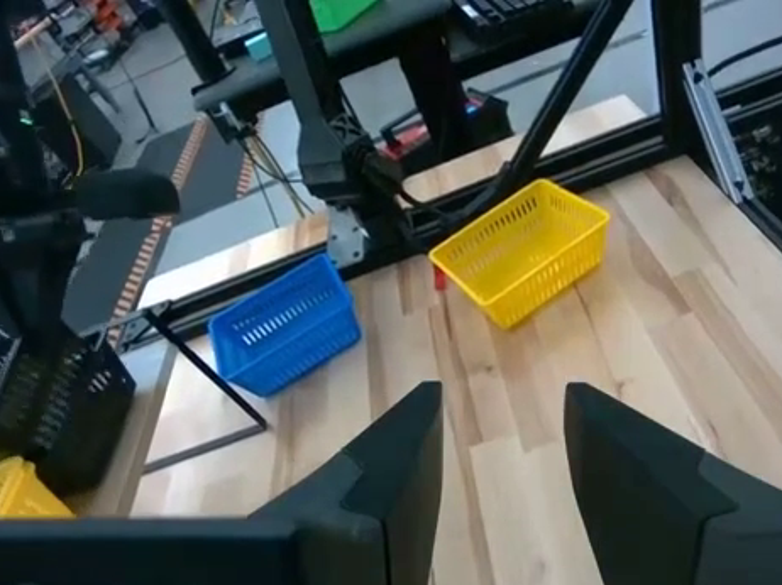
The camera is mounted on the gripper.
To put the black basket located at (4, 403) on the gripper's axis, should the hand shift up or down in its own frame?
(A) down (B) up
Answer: (A)
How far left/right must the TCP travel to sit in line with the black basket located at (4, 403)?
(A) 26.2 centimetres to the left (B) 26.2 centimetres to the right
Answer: (A)
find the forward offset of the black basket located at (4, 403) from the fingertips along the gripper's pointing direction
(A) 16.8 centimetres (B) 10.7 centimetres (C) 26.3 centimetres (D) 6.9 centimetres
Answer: (A)
